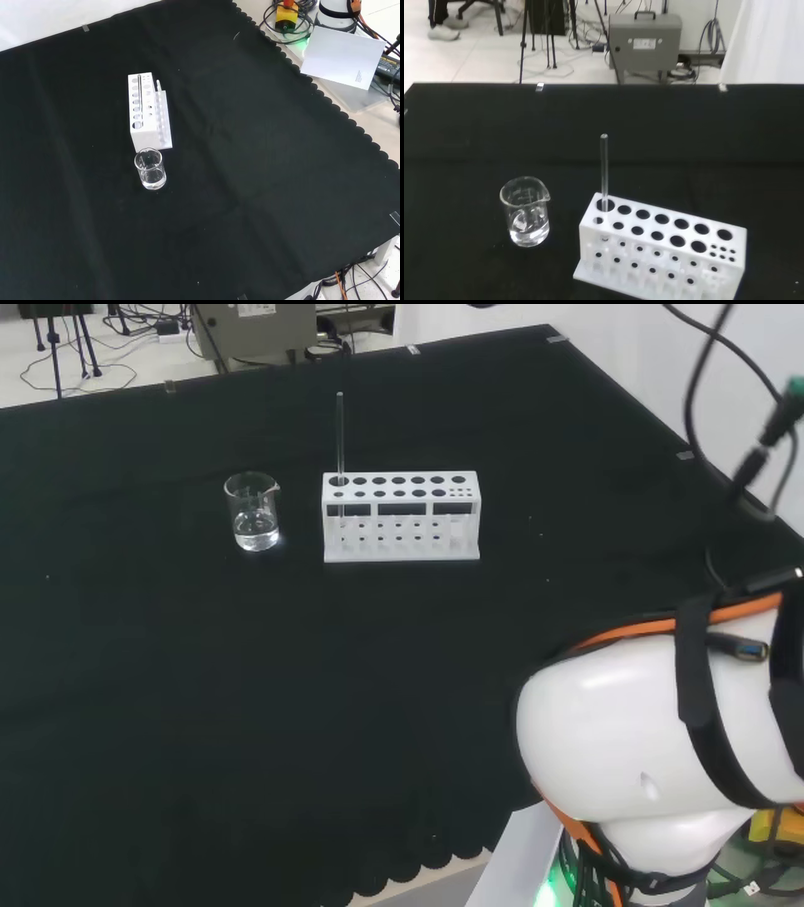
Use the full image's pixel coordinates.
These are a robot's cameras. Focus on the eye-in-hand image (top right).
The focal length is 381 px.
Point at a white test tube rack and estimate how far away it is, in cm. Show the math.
Position in the image: (666, 246)
Edge pixels: (579, 235), (742, 275)
Apparent span = √((742 − 579)² + (275 − 235)²) = 168 px
Actual span ≈ 22.7 cm
Distance = focal length × actual span / apparent span = 381 × 22.7 / 168 = 51.5 cm
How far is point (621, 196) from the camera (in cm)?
71.4
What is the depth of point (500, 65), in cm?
281.0
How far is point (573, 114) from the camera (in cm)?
93.4
